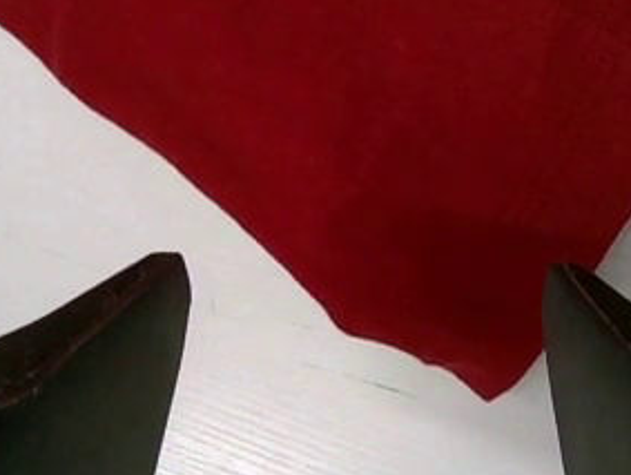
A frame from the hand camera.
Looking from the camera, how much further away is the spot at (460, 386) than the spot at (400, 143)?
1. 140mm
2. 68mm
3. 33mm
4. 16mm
3.
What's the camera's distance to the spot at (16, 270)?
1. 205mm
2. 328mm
2.
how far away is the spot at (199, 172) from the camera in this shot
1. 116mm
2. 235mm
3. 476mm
2.
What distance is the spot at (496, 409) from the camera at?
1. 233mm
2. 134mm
1.
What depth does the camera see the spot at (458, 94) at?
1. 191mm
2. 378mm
1.
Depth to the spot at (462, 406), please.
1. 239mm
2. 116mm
1.
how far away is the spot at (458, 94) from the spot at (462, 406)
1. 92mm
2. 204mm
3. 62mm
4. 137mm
1.
